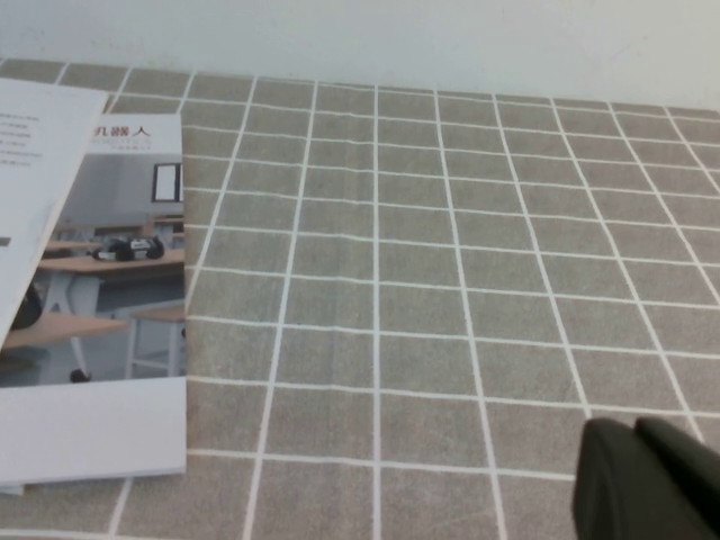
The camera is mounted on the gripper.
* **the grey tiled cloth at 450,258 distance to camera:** 40.9 cm
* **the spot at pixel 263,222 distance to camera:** 42.1 cm
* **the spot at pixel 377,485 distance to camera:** 28.5 cm
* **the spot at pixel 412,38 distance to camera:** 55.9 cm
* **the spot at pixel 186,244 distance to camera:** 39.7 cm
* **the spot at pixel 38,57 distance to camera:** 56.0 cm
